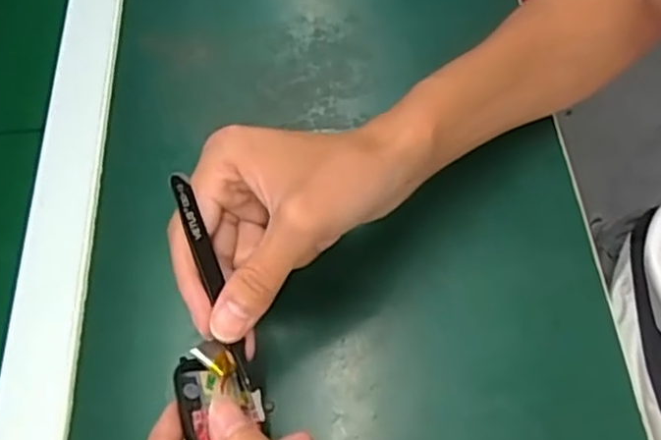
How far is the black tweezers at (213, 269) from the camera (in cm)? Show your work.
Edge pixels: (175, 173), (251, 391)
True size across the line of sight ≈ 10.8 cm
Size in pixels = √((251 − 175)² + (391 − 173)²) = 231 px
Focal length ≈ 670 px
Distance from the camera = focal length × true size ÷ size in pixels = 670 × 10.8 ÷ 231 = 31.3 cm
